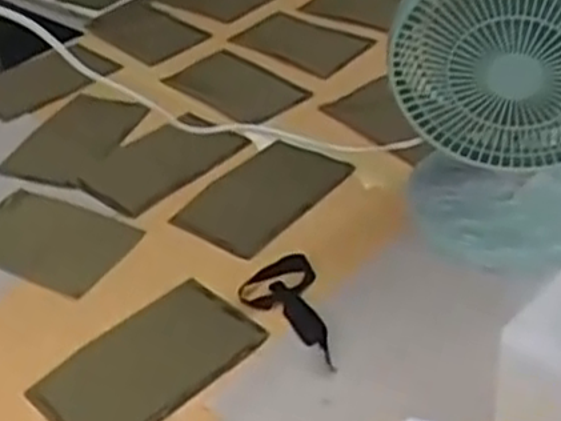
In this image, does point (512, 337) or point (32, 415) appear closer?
point (512, 337)

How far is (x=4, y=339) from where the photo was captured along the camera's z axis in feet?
2.697

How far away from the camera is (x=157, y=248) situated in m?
0.896

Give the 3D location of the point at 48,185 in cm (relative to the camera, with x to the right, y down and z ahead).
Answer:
(-26.2, -2.8, 100.0)

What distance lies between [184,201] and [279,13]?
43.9 centimetres

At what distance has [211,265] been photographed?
2.833ft

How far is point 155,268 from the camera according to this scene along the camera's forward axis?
881 mm

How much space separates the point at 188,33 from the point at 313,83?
245mm

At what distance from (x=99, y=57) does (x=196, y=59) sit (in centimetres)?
13.8

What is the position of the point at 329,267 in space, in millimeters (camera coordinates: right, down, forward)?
(54, 62, 977)

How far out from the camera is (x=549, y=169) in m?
0.828

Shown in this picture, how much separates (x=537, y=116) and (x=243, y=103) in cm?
44.1

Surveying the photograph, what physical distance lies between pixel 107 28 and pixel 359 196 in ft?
1.959

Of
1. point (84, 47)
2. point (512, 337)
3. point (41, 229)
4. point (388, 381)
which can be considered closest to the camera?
point (512, 337)

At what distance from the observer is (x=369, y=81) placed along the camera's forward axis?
3.756 feet

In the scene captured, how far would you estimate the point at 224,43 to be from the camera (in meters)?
1.192

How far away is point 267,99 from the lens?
3.806ft

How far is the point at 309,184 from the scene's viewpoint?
988 mm

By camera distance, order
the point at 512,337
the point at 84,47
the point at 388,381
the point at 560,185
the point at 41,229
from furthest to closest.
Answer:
1. the point at 84,47
2. the point at 41,229
3. the point at 560,185
4. the point at 388,381
5. the point at 512,337

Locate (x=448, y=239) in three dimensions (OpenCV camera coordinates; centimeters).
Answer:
(16.2, 2.7, 85.4)

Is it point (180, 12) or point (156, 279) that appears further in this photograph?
point (180, 12)

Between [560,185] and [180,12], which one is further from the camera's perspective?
[180,12]

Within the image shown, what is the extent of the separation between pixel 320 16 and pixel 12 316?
65.2 cm
